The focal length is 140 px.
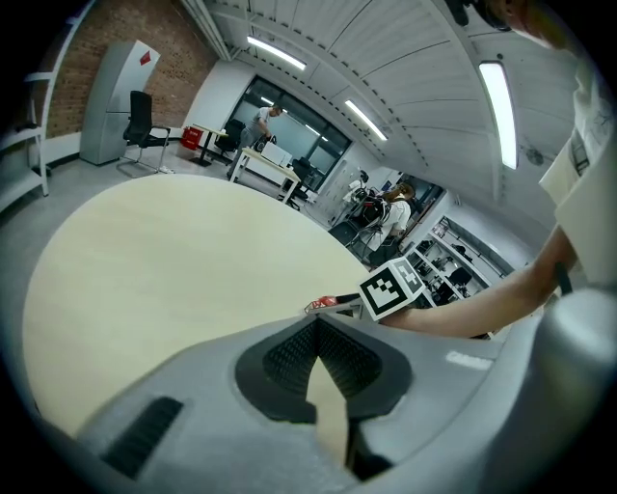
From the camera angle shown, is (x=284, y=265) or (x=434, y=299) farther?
(x=434, y=299)

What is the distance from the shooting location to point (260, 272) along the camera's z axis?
0.31m

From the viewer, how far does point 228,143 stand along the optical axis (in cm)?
297.9

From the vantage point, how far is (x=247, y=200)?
539mm

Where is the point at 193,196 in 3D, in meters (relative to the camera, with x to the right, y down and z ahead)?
(-0.360, -0.145, 0.349)

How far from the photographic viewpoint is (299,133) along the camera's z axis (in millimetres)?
3929

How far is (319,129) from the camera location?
399.3 centimetres

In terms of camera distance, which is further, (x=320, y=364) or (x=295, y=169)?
(x=295, y=169)

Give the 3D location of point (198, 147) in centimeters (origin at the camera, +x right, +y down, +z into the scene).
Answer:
(-323.6, -273.3, 296.9)

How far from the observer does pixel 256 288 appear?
27.4 centimetres

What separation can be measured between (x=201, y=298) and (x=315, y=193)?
16.474 ft

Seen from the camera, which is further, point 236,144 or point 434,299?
point 236,144

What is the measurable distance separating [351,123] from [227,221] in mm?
5126

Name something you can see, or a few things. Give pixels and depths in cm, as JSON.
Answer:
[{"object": "packet", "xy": [320, 304], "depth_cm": 29.9}]

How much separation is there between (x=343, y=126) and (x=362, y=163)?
1407 mm

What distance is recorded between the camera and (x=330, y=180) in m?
4.55

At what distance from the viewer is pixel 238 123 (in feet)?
9.59

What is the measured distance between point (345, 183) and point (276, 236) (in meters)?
4.48
